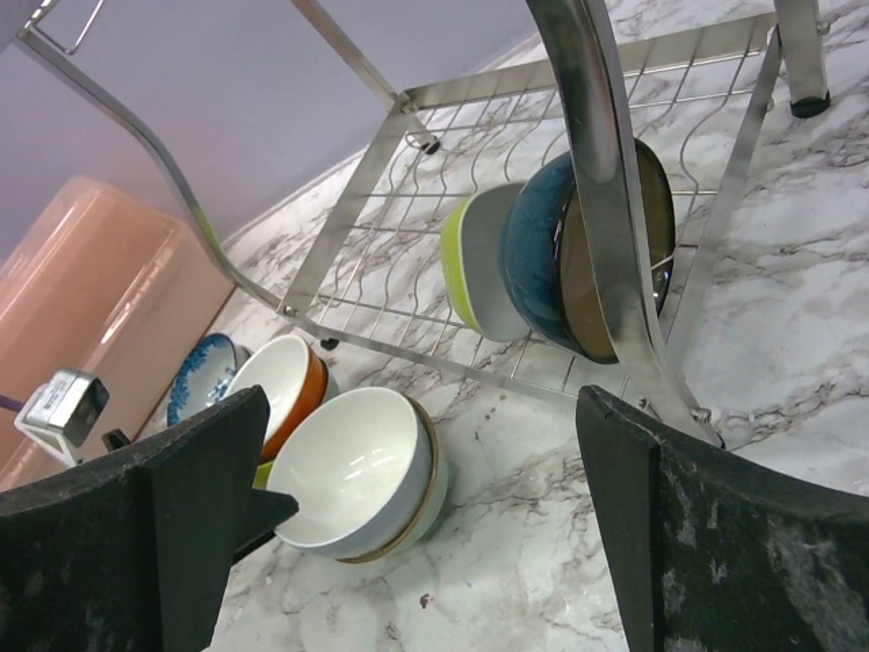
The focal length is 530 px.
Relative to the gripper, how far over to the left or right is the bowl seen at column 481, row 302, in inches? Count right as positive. 1.3
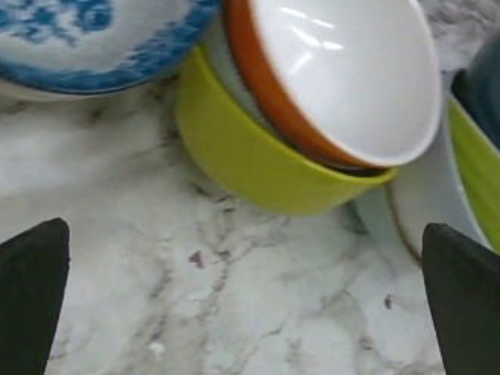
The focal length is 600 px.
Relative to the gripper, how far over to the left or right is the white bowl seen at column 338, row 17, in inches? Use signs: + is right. 1.6
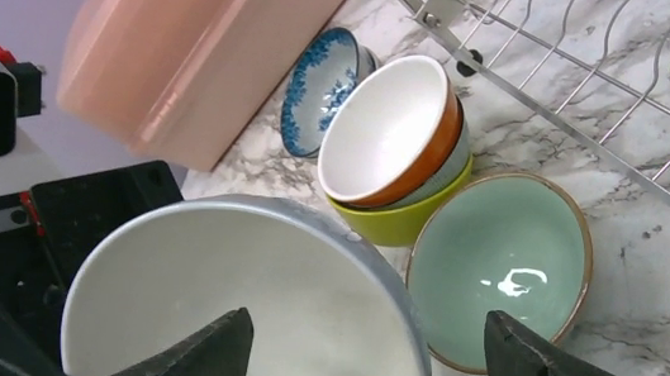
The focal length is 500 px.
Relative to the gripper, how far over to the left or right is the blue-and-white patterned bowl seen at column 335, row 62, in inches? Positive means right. -1.6
